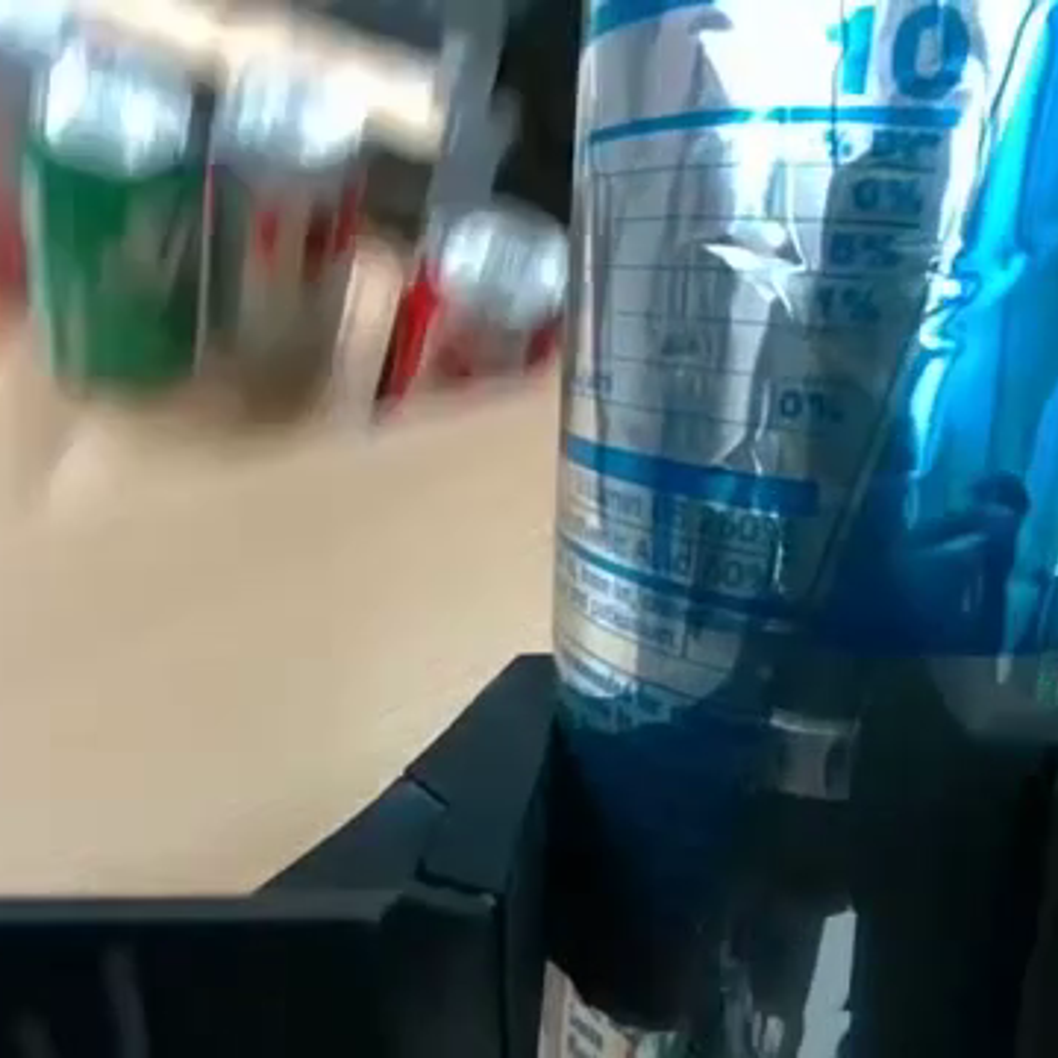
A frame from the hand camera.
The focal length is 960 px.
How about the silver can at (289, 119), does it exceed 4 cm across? yes
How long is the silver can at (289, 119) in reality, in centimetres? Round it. Roughly 13 cm.
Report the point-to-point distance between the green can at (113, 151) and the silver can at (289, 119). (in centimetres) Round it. It comes to 7 cm.
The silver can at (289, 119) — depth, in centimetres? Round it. 37 cm, roughly.
